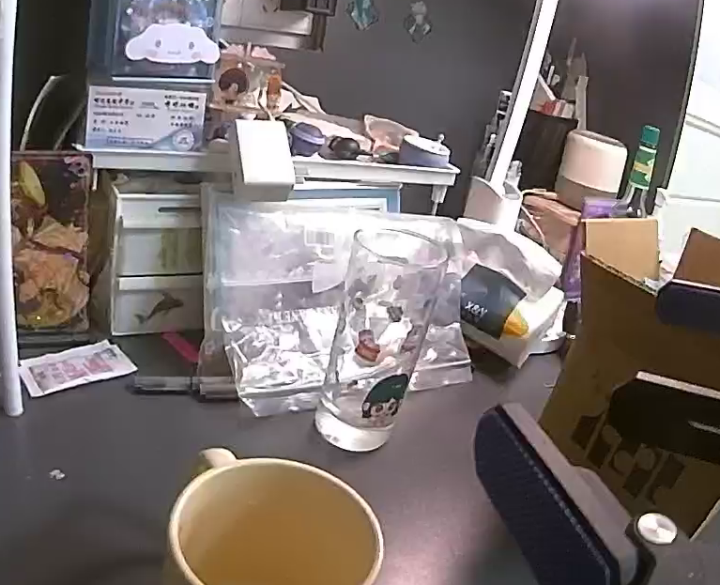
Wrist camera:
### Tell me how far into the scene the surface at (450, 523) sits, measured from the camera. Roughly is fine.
Around 35 centimetres.

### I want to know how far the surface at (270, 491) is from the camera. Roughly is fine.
Around 23 centimetres.

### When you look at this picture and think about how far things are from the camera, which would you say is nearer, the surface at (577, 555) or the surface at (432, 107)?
The surface at (577, 555).

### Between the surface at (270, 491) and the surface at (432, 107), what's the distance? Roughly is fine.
Around 59 centimetres.

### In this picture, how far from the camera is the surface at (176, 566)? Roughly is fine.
Around 17 centimetres.

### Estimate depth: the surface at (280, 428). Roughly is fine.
Around 39 centimetres.

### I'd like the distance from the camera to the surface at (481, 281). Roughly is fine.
Around 54 centimetres.

